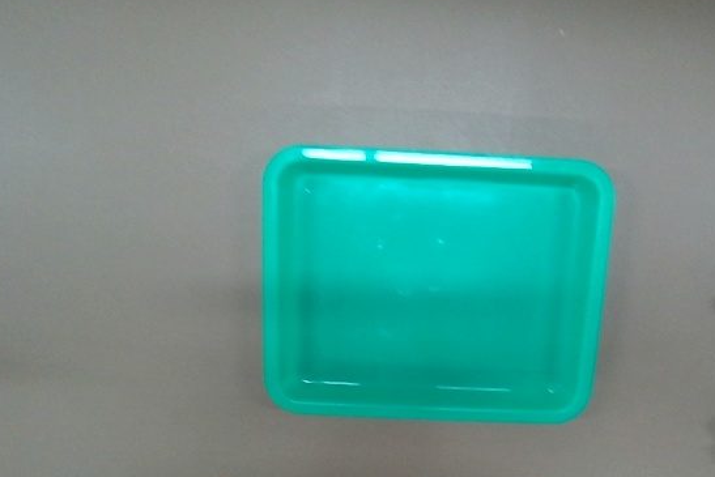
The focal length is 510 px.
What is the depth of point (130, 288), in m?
0.52
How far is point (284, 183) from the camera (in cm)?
47.8
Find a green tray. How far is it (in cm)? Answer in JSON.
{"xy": [434, 288], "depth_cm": 52.2}
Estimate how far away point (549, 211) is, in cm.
50.9
